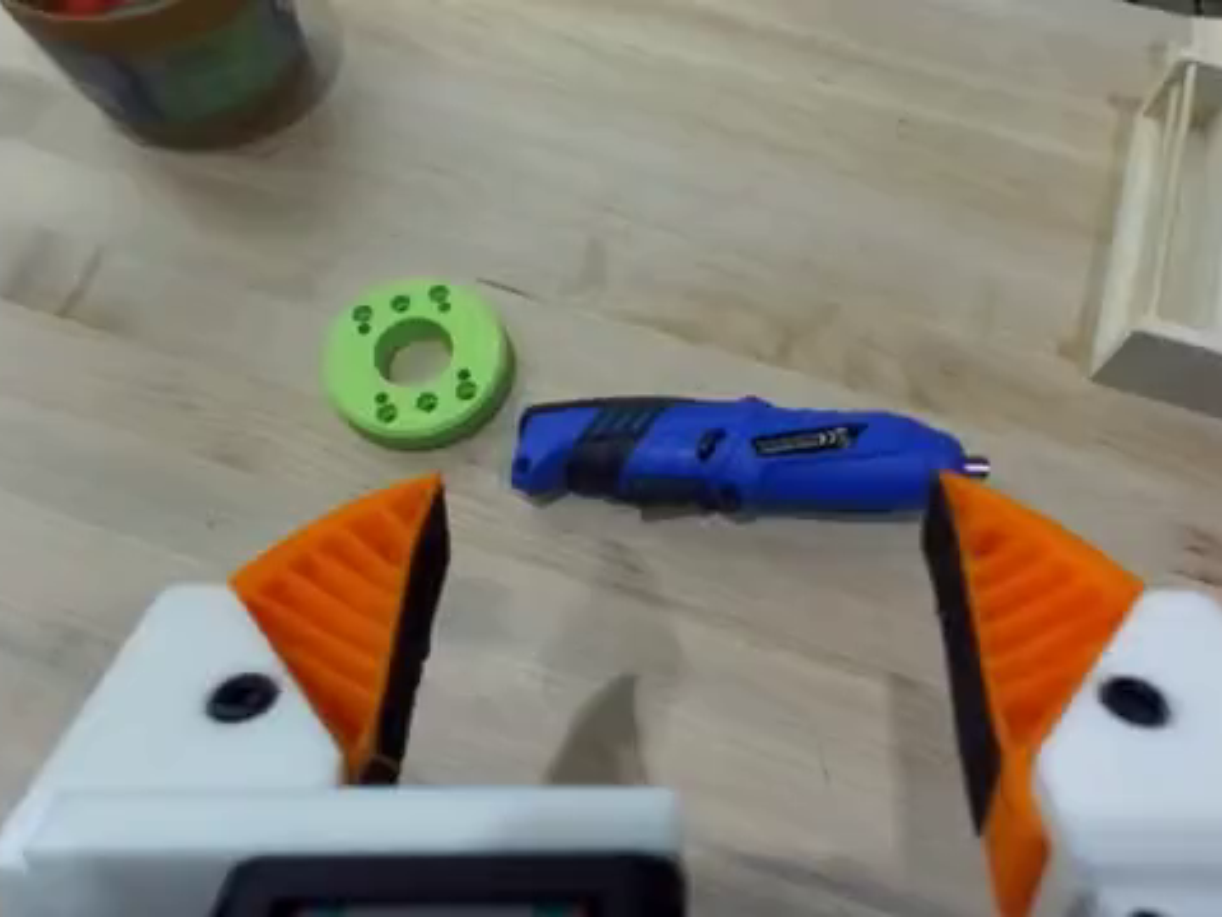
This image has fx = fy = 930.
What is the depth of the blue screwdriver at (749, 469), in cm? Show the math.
Real size ≈ 5.4 cm
Endpoints: (749, 398), (749, 518)
Size in pixels = 518 - 398 = 120 px
Depth = focal length · real size / size in pixels = 930 · 5.4 / 120 = 41.9 cm
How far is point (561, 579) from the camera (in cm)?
43.1
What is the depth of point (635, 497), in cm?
43.0
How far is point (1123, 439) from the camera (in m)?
0.462
